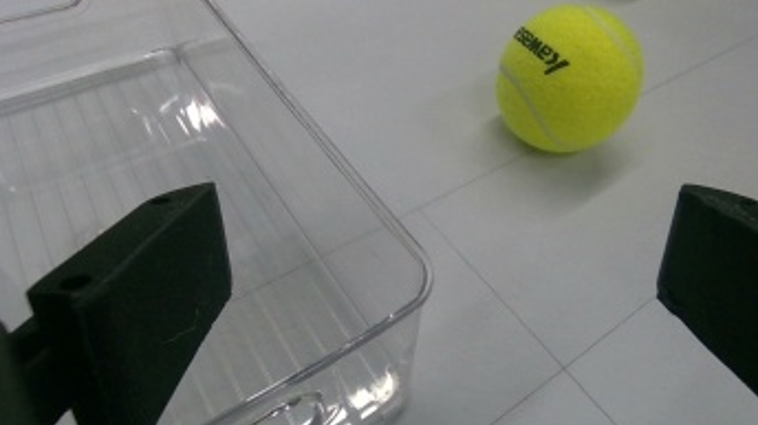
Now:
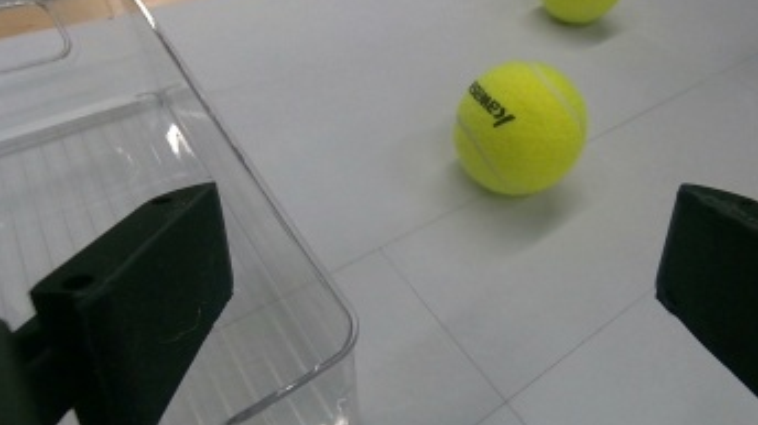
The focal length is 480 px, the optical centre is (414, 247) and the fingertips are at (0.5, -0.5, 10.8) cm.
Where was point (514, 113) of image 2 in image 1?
[568, 58]
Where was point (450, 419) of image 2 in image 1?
[506, 386]
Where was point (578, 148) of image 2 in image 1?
[634, 99]
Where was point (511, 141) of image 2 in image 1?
[564, 89]
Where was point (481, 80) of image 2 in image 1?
[529, 25]
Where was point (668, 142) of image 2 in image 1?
[717, 101]
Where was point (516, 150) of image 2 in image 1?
[569, 100]
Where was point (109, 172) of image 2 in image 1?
[128, 133]
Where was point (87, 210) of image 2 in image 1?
[107, 173]
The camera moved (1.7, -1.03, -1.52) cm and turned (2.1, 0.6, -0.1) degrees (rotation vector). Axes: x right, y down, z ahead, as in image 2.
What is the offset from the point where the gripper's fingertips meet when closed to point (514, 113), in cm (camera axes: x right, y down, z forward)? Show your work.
Match in image 1: (568, 58)
Lens distortion: small
Without the rotation = (568, 58) rotated by (-2.1, -0.6, 0.1) degrees = (561, 79)
Parallax in x = 561 - 514 = 47 px
Pixels from centre = 561 - 414 = 147 px
Depth = (focal length * move right - pixels from centre * move ahead) / parallax = (480 * 1.7 - 147 * (-1.52)) / 47 = (816 - (-223.44)) / 47 = 1039.44 / 47 = 22.1 cm
Right of the camera = (x - centre x) * depth / focal length = (514 - 414) * 22.1 / 480 = 4.6 cm
Down from the camera = (y - centre y) * depth / focal length = (113 - 247) * 22.1 / 480 = -6.2 cm
From the fingertips = (right, down, depth) - fingertips = (4.6, -6.2, 22.1) - (0.5, -0.5, 10.8) = (4.1, -5.7, 11.3) cm
If I closed now, would that point be between the fingertips? no
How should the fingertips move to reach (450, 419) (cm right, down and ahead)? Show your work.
Match in image 1: (506, 386)
Lens distortion: small
Without the rotation = (506, 386) rotated by (-2.1, -0.6, 0.1) degrees = (502, 405)
Parallax in x = 502 - 450 = 52 px
Pixels from centre = 502 - 414 = 88 px
Depth = (focal length * move right - pixels from centre * move ahead) / parallax = (480 * 1.7 - 88 * (-1.52)) / 52 = (816 - (-133.76)) / 52 = 949.76 / 52 = 18.3 cm
Right of the camera = (x - centre x) * depth / focal length = (450 - 414) * 18.3 / 480 = 1.4 cm
Down from the camera = (y - centre y) * depth / focal length = (419 - 247) * 18.3 / 480 = 6.6 cm
From the fingertips = (right, down, depth) - fingertips = (1.4, 6.6, 18.3) - (0.5, -0.5, 10.8) = (0.9, 7.1, 7.5) cm
If I closed now, would that point be between the fingertips? no
